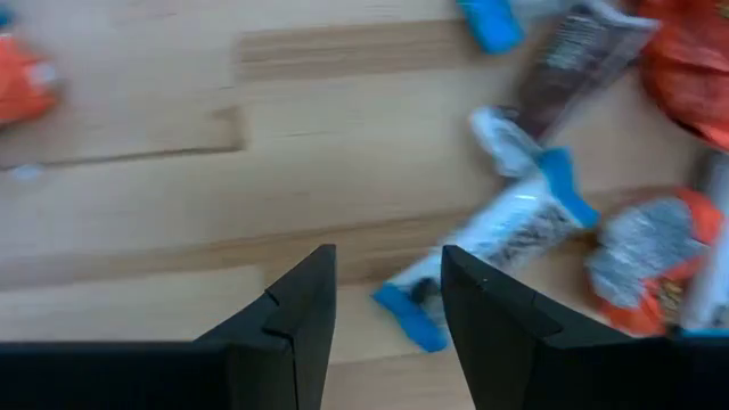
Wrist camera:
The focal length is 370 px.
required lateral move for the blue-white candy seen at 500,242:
right
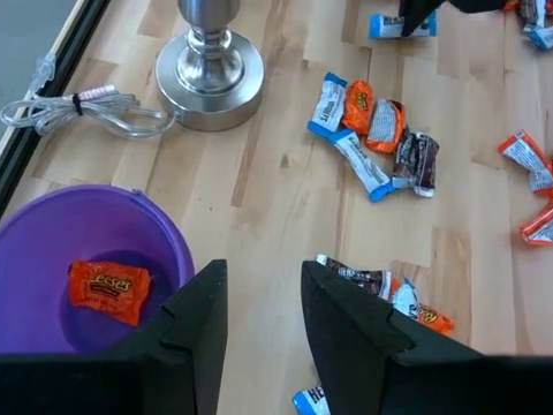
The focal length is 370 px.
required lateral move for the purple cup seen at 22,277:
left
